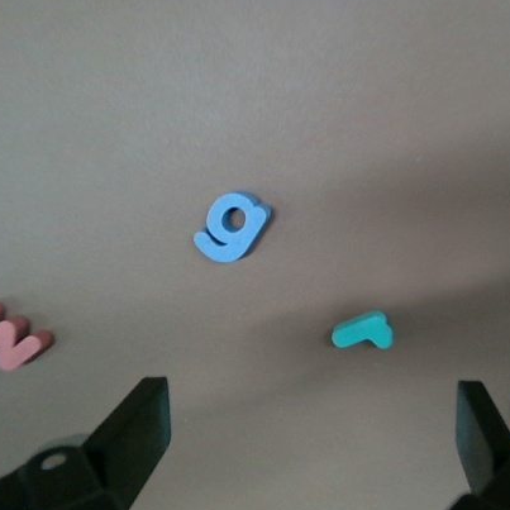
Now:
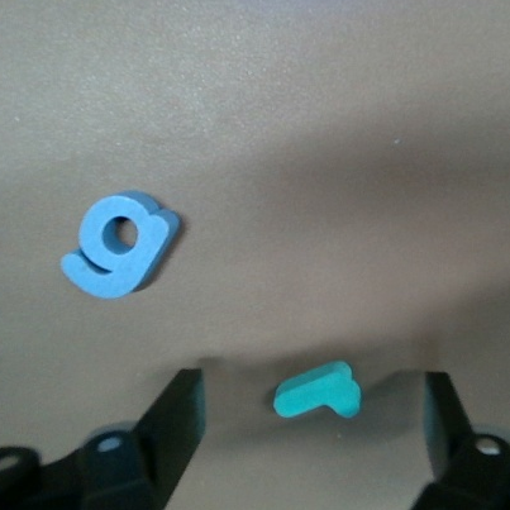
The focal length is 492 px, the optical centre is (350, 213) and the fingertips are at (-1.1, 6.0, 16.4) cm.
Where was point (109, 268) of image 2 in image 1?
[225, 242]
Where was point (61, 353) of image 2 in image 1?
[187, 302]
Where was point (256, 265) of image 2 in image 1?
[322, 242]
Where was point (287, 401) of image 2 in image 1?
[341, 336]
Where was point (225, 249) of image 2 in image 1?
[301, 231]
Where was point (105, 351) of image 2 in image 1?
[217, 300]
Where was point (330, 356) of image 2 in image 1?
[371, 306]
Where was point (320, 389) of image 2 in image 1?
[363, 328]
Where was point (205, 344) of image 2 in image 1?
[285, 297]
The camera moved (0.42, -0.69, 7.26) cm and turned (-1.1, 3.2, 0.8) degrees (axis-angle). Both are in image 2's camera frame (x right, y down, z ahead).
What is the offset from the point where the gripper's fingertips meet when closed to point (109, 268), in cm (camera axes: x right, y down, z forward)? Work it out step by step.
Same point in image 1: (225, 242)
Lens distortion: small
With the camera's turn undone = (225, 242) rotated by (1.1, -3.2, -0.8) degrees = (196, 235)
Disparity in x = 196 - 109 = 87 px
Pixels from centre = 196 - 350 = -154 px
Depth = (focal length * move right - pixels from centre * move ahead) / disparity = (492 * 0.42 - (-154) * 7.26) / 87 = (206.64 - (-1118.04)) / 87 = 1324.68 / 87 = 15.2 cm
Right of the camera = (x - centre x) * depth / focal length = (109 - 350) * 15.2 / 492 = -7.4 cm
Down from the camera = (y - centre y) * depth / focal length = (268 - 213) * 15.2 / 492 = 1.7 cm
From the fingertips = (right, down, depth) - fingertips = (-7.4, 1.7, 15.2) - (-1.1, 6.0, 16.4) = (-6.3, -4.3, -1.2) cm
Between the fingers? no
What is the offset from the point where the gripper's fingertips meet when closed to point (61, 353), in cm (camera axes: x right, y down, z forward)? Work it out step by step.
Same point in image 1: (187, 302)
Lens distortion: small
With the camera's turn undone = (187, 302) rotated by (1.1, -3.2, -0.8) degrees = (158, 296)
Disparity in x = 158 - 61 = 97 px
Pixels from centre = 158 - 350 = -192 px
Depth = (focal length * move right - pixels from centre * move ahead) / disparity = (492 * 0.42 - (-192) * 7.26) / 97 = (206.64 - (-1393.92)) / 97 = 1600.56 / 97 = 16.5 cm
Right of the camera ~ -9.8 cm
Down from the camera ~ 4.8 cm
From the fingertips = (right, down, depth) - fingertips = (-9.8, 4.8, 16.5) - (-1.1, 6.0, 16.4) = (-8.7, -1.2, 0.1) cm
Between the fingers? no
